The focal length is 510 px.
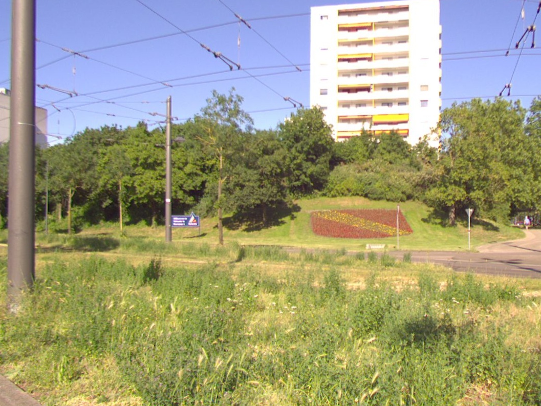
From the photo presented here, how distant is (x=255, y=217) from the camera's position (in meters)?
51.9

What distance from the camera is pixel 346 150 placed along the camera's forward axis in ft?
193

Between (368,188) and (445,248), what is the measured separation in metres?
17.6

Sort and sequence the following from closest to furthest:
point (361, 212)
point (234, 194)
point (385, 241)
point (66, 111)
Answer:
point (66, 111) → point (385, 241) → point (234, 194) → point (361, 212)

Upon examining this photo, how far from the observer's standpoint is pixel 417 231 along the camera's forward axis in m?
44.6

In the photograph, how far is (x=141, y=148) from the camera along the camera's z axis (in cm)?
5613

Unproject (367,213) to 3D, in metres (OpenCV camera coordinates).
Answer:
(9.54, 1.04, 49.17)

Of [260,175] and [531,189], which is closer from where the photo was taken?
[260,175]

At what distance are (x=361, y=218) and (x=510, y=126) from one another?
35328mm

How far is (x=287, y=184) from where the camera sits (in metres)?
54.8

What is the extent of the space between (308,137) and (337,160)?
6.25 m

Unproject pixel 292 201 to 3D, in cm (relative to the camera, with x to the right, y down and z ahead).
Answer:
(210, -16, 4718)

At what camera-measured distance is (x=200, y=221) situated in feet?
182

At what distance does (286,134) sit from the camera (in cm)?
5258

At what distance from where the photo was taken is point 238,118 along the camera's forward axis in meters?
24.7

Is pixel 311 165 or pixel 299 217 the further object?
pixel 311 165

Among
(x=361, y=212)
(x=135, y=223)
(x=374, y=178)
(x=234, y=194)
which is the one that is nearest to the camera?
(x=234, y=194)

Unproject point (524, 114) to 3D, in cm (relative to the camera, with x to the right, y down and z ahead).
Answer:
(3701, -1265, 7065)

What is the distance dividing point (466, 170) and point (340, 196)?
14.6 metres

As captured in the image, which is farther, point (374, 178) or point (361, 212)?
point (374, 178)

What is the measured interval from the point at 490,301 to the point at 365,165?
5061cm

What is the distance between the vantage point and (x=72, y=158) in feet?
131

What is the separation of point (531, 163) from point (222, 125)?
55366 millimetres
